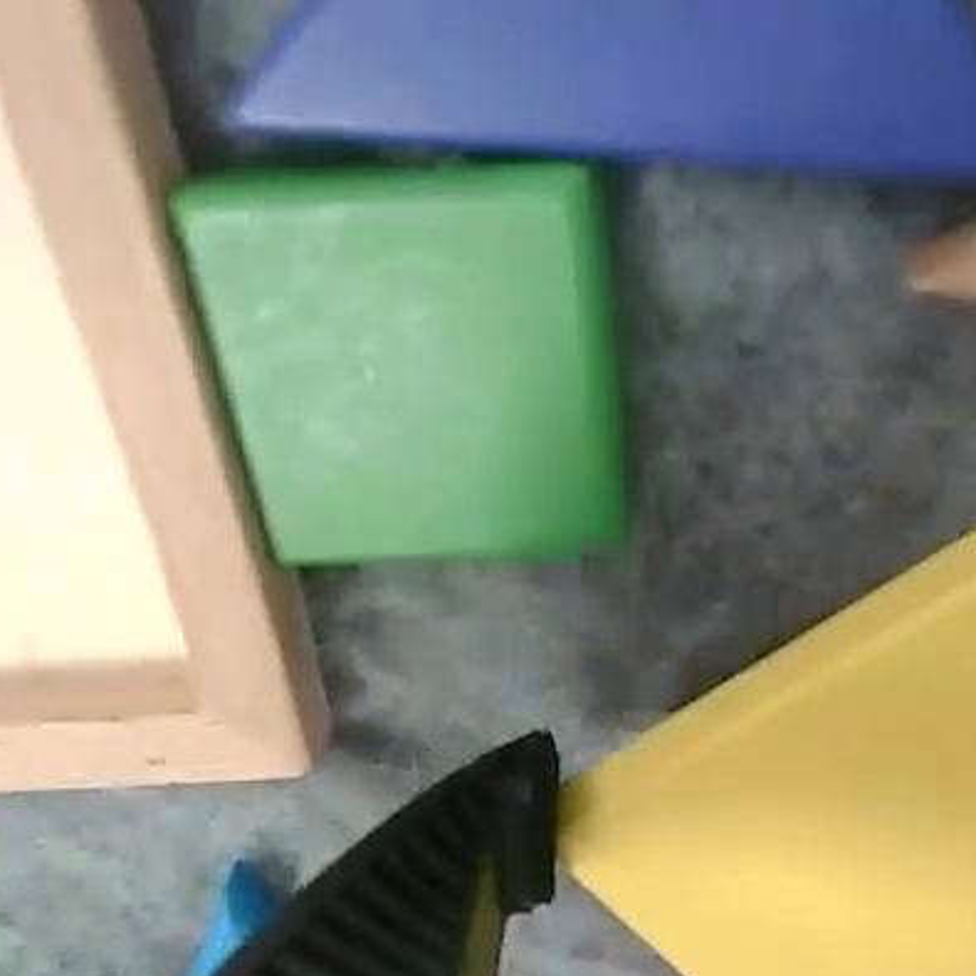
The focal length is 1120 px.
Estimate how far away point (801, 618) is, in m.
0.12
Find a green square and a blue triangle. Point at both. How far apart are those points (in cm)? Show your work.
Green square: at (408, 319), depth ≈ 9.8 cm
Blue triangle: at (883, 87), depth ≈ 8.7 cm
Difference across the image ≈ 4.2 cm
Depth difference = 9.8 - 8.7 = 1.1 cm
Straight-line distance = √(difference across the image² + depth difference²) = √(4.2² + 1.1²) = 4.3 cm
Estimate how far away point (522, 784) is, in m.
0.11
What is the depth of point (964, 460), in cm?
11.0
